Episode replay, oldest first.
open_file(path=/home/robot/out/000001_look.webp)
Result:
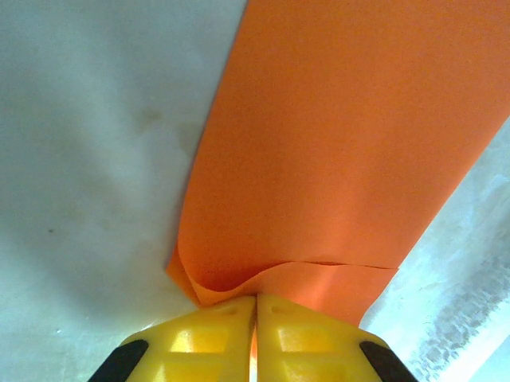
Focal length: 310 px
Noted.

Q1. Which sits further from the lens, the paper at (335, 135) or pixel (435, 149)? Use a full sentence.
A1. When pixel (435, 149) and the paper at (335, 135) are compared by camera distance, the farther is pixel (435, 149).

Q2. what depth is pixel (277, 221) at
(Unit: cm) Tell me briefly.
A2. The depth at pixel (277, 221) is 8.1 cm.

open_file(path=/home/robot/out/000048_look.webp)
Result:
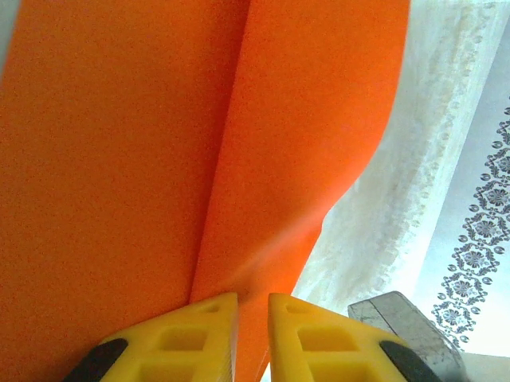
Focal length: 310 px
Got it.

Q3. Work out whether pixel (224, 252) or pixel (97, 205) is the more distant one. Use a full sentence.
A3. Checking pixel (224, 252) against pixel (97, 205), the farther from the camera turns out to be pixel (224, 252).

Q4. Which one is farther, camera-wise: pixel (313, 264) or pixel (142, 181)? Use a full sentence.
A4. Of pixel (313, 264) and pixel (142, 181), the one with the larger depth is pixel (313, 264).

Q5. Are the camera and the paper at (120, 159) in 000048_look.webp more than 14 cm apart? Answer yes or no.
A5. No.

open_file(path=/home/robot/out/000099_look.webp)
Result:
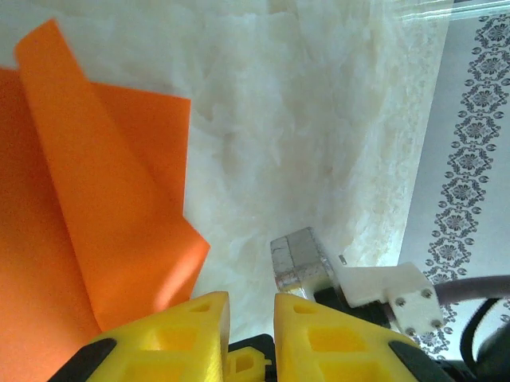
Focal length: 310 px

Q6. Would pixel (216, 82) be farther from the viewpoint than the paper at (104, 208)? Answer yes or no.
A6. Yes.

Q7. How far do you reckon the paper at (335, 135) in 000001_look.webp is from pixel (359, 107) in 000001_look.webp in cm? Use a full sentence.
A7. In the real scene, the paper at (335, 135) in 000001_look.webp and pixel (359, 107) in 000001_look.webp are separated by 0.9 cm, point to point.

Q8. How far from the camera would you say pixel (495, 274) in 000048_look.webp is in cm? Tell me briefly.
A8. Pixel (495, 274) in 000048_look.webp sits 54.1 cm from the camera.

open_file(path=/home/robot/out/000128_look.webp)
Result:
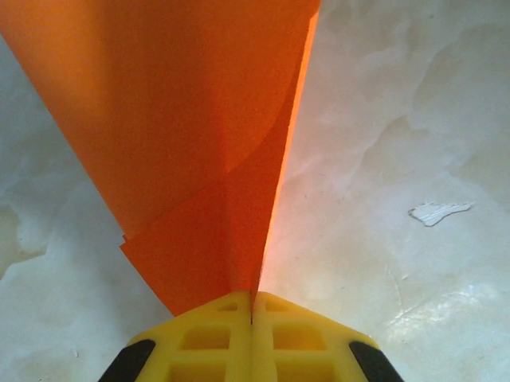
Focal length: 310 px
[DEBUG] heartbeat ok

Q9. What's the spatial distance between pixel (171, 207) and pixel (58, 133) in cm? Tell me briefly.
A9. The 3D distance between pixel (171, 207) and pixel (58, 133) comes to 5.3 cm.

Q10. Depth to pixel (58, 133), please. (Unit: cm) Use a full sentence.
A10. From the viewpoint of this photo, pixel (58, 133) is 11.6 cm away.

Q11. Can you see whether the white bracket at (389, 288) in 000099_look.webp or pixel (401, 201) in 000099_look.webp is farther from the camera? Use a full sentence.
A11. Ranking the white bracket at (389, 288) in 000099_look.webp and pixel (401, 201) in 000099_look.webp by depth, the farther comes out as pixel (401, 201) in 000099_look.webp.

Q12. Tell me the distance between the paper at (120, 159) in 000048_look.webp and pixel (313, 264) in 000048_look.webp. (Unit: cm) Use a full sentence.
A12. The actual distance between the paper at (120, 159) in 000048_look.webp and pixel (313, 264) in 000048_look.webp is close to 11.0 cm.

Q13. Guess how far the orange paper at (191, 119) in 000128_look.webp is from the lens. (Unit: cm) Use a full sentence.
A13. The camera sees the orange paper at (191, 119) in 000128_look.webp at a depth of 10.2 cm.

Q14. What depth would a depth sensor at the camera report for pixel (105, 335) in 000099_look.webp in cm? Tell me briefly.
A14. The depth at pixel (105, 335) in 000099_look.webp is 6.6 cm.

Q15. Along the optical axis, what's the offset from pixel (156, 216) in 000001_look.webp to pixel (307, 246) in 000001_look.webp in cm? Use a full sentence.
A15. Pixel (307, 246) in 000001_look.webp sits deeper in the scene than pixel (156, 216) in 000001_look.webp, by 3.1 cm.

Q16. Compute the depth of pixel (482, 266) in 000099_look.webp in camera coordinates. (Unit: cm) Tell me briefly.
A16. Pixel (482, 266) in 000099_look.webp lies at roughly 56.2 cm from the camera.

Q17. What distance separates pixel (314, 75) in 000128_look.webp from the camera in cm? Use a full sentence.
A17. The picture puts pixel (314, 75) in 000128_look.webp at a depth of 9.9 cm.

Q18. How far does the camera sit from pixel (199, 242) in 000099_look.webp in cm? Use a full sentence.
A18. From where the picture was taken, pixel (199, 242) in 000099_look.webp is about 16.3 cm away.

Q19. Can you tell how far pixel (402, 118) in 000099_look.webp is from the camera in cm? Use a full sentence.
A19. In camera coordinates, pixel (402, 118) in 000099_look.webp has a depth of 42.6 cm.

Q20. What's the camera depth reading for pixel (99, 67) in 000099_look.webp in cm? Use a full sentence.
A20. Seen from the camera, pixel (99, 67) in 000099_look.webp lies at a depth of 11.1 cm.

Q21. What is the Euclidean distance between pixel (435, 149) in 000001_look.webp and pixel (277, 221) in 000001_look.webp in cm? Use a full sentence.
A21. Pixel (435, 149) in 000001_look.webp and pixel (277, 221) in 000001_look.webp sit about 6.1 cm from each other.

